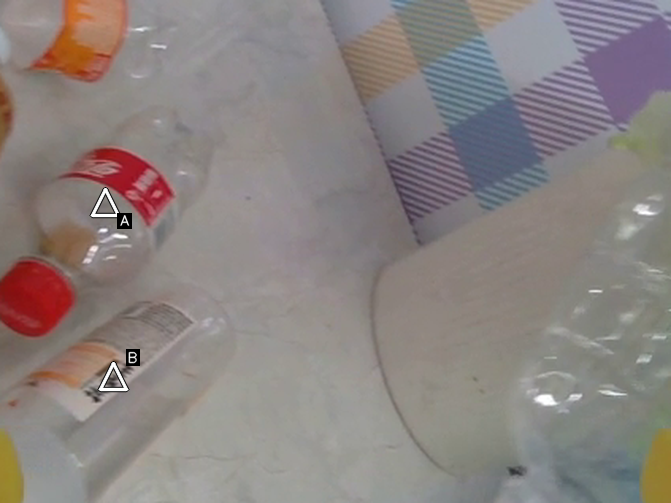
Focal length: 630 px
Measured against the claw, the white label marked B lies left.
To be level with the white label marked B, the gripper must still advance 0.132 meters.
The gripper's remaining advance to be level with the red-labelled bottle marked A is 0.196 meters.
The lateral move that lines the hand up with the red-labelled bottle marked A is 0.102 meters left.
